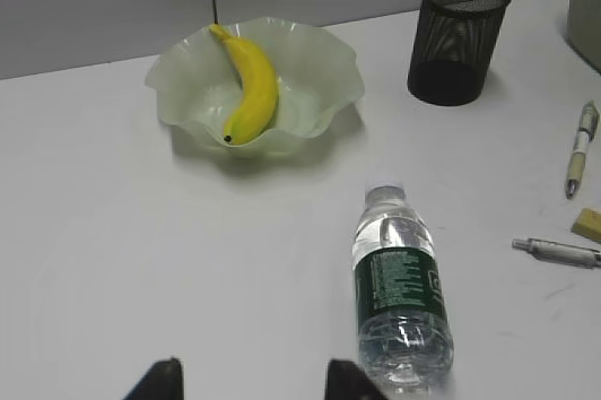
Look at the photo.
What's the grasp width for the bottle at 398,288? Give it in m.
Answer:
~0.056 meters
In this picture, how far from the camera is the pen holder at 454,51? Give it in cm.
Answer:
~54.0 centimeters
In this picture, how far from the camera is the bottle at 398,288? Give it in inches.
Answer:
~14.3 inches
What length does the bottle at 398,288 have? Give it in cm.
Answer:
~16.2 centimeters
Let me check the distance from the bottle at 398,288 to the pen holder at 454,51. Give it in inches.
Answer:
~11.7 inches
